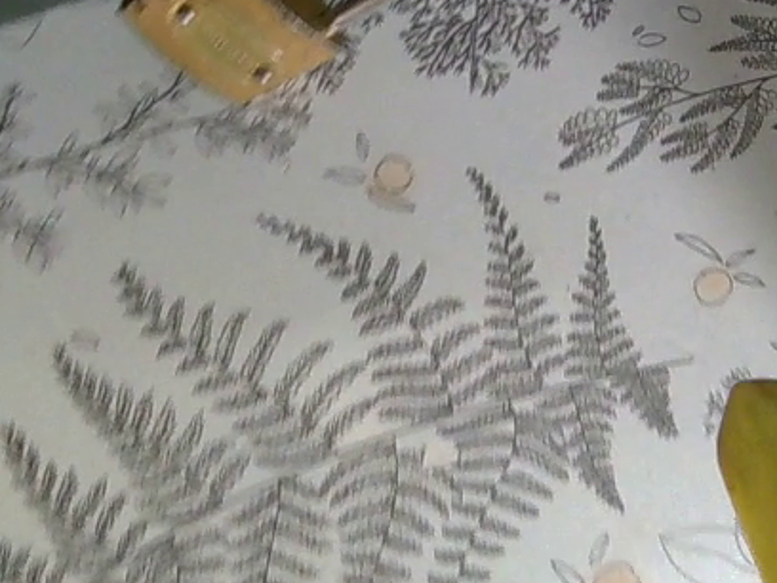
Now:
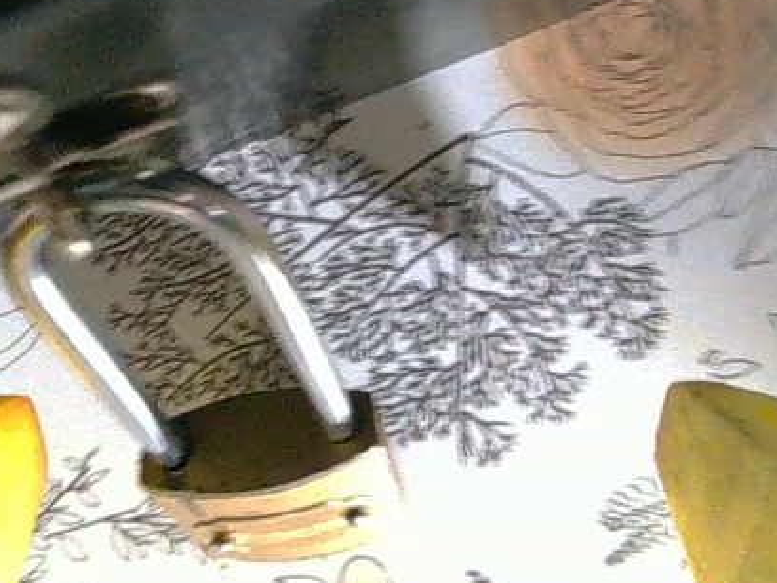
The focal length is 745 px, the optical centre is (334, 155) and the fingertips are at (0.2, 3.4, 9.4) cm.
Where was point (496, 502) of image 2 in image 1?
[491, 121]
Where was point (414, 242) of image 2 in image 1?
out of view
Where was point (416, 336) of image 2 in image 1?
out of view
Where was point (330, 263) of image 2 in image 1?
out of view
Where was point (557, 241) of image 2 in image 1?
out of view
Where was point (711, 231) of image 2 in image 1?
out of view
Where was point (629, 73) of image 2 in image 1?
out of view
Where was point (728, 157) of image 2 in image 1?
out of view
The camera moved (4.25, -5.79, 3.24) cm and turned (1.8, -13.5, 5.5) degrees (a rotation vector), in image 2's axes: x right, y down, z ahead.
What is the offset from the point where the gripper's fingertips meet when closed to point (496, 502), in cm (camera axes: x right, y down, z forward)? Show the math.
In image 1: (491, 121)
Lens distortion: small
Without the rotation = (491, 121) rotated by (-1.8, 13.5, -5.5) degrees = (684, 118)
Disparity in y = 118 - 502 = -384 px
Pixels from centre = 118 - 155 = -37 px
Depth = (focal length · move down - pixels from centre · move ahead) / disparity = (745 · (-5.79) - (-37) · 3.24) / (-384) = (-4313.55 - (-119.88)) / (-384) = -4193.67 / (-384) = 10.9 cm
Right of the camera = (x - centre x) · depth / focal length = (496 - 334) · 10.9 / 745 = 2.4 cm
Down from the camera = (y - centre y) · depth / focal length = (502 - 155) · 10.9 / 745 = 5.1 cm
Offset = (right, down, depth) - fingertips = (2.4, 5.1, 10.9) - (0.2, 3.4, 9.4) = (2.2, 1.7, 1.5) cm
Between the fingers? no
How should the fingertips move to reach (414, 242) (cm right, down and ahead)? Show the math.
In image 1: out of view, so can't triangulate
Depth ≈ 11.0 cm
Right of the camera = (x - centre x) · depth / focal length = (414 - 334) · 11.0 / 745 = 1.2 cm
Down from the camera = (y - centre y) · depth / focal length = (242 - 155) · 11.0 / 745 = 1.3 cm
Offset = (right, down, depth) - fingertips = (1.2, 1.3, 11.0) - (0.2, 3.4, 9.4) = (1.0, -2.1, 1.6) cm
Between the fingers? no
